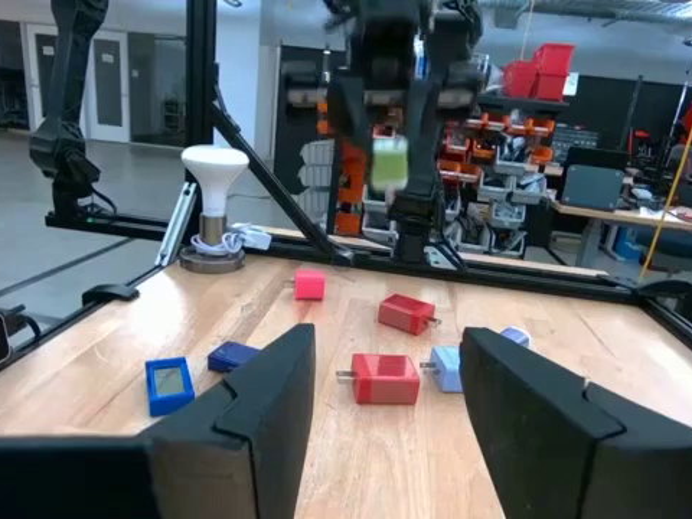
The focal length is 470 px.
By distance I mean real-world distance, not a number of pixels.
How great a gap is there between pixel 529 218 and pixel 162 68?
4.325m

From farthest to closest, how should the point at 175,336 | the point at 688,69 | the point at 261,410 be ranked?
the point at 688,69
the point at 175,336
the point at 261,410

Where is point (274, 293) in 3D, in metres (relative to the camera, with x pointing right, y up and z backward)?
(-0.097, -0.046, -0.632)

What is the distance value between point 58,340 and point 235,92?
4893 mm

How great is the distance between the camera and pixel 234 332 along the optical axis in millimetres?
516

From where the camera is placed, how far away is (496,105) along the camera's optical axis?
2170mm

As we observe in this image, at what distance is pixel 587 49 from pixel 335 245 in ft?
15.906

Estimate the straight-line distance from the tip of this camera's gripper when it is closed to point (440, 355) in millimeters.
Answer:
365

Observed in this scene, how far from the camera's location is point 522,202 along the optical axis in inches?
87.50

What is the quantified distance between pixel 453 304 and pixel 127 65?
5426 millimetres

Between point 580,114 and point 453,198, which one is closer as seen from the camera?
point 453,198

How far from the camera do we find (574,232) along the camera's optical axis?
4051 mm

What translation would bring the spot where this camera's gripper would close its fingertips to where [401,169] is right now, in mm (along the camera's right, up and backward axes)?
(36, 93, -274)

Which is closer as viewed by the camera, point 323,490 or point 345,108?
point 323,490

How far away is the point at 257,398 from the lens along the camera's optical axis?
0.224 feet

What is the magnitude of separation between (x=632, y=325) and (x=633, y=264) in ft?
11.323

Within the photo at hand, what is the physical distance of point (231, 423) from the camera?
0.200ft

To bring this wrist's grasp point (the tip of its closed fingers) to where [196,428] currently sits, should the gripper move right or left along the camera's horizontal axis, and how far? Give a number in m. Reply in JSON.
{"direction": "left", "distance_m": 0.029}

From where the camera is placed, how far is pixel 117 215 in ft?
2.765

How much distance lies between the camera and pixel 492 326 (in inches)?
23.66

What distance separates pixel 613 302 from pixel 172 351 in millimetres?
654

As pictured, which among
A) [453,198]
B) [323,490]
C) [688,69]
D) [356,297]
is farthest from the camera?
[688,69]

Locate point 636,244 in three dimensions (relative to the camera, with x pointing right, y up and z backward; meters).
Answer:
(2.200, 0.115, -3.539)

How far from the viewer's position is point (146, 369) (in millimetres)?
404

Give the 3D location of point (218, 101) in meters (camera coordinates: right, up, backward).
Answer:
(-0.198, 0.244, -0.721)

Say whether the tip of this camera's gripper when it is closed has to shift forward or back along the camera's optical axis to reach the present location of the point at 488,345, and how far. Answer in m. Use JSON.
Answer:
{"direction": "back", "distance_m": 0.018}

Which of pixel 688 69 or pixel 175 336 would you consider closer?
pixel 175 336
